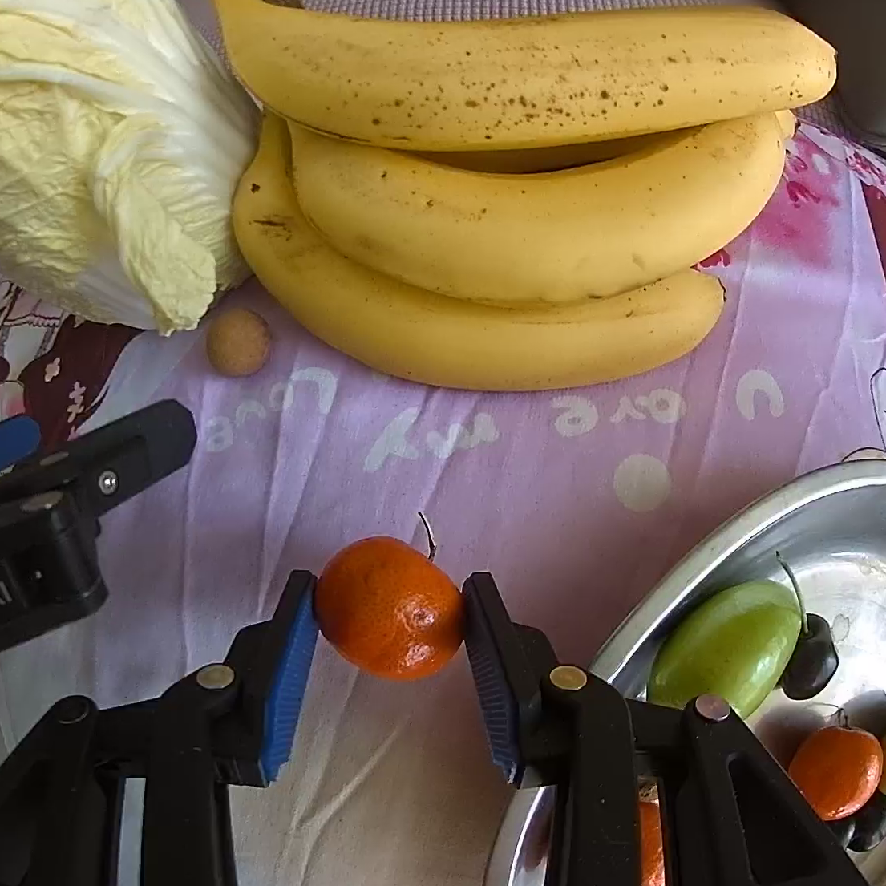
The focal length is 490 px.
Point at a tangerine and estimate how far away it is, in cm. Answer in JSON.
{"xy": [386, 608], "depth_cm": 10.2}
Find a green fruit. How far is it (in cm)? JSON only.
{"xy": [734, 644], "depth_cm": 10.0}
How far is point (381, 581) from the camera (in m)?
0.105
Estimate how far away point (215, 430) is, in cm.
19.7
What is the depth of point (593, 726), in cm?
6.0
